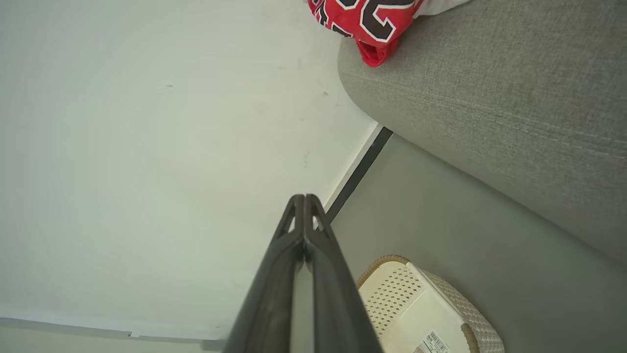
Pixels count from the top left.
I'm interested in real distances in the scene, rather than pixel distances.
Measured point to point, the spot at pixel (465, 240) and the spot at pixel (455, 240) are 2 cm apart.
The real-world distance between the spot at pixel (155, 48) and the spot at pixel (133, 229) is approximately 51 cm.
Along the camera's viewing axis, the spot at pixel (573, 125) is 13 cm out.
